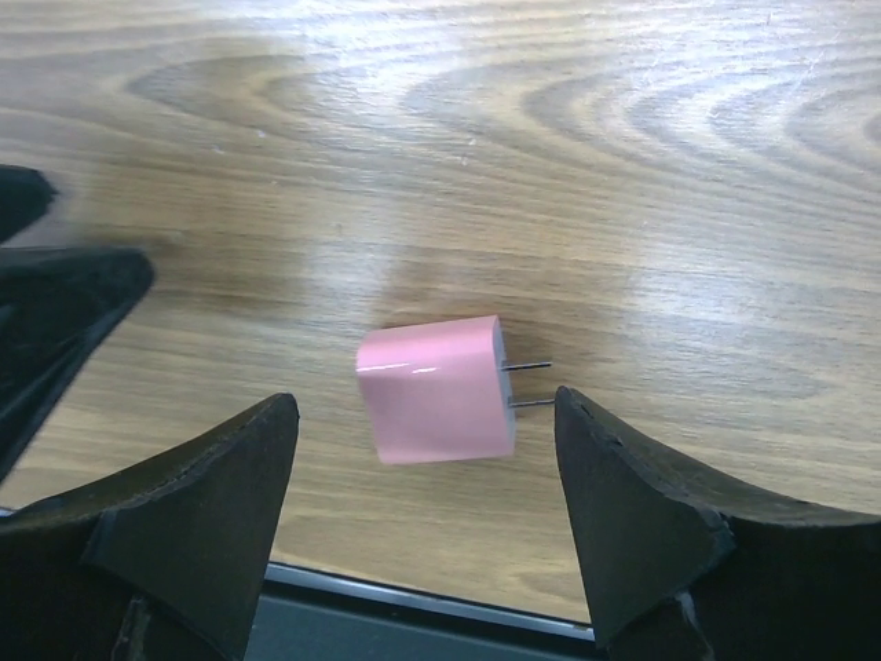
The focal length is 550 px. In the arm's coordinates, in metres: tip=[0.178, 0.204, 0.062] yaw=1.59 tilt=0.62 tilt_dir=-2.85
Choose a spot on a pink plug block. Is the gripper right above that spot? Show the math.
Pink plug block: pixel (435, 386)
Spot straight below the gripper: (433, 388)
Offset right in the picture ~ 0.000 m
Offset up in the picture ~ 0.000 m
Picture right, in the arm's axes = (cos(yaw), sin(yaw)) = (cos(1.59), sin(1.59)) = (-0.019, 1.000)
Picture up, in the arm's axes = (-sin(yaw), cos(yaw)) = (-1.000, -0.019)
Move = offset right * picture right + offset up * picture up = 0.000 * (-0.019, 1.000) + 0.000 * (-1.000, -0.019) = (0.000, 0.000) m
Target = tip + move = (0.178, 0.204) + (0.000, 0.000) = (0.178, 0.204) m
Length of the move = sqrt(0.000**2 + 0.000**2) = 0.000 m
Lined up (within 0.02 m)? 0.000 < 0.02, so yes
